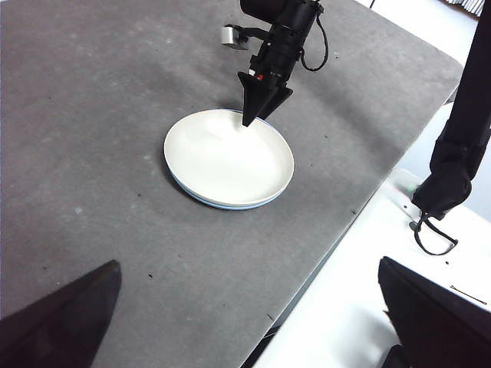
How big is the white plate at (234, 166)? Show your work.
Real size ≈ 20.1 cm
Edge pixels: (166, 159), (293, 159)
Apparent size = 293 - 166 = 127 px
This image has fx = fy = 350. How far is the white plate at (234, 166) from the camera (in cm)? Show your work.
Distance from the camera = focal length · real size / apparent size = 350 · 20.1 / 127 = 55.4 cm
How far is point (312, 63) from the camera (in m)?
0.775
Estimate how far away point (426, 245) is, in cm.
54.7
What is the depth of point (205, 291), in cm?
44.3
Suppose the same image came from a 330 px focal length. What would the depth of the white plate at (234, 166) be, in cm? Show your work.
Distance from the camera = focal length · real size / apparent size = 330 · 20.1 / 127 = 52.2 cm
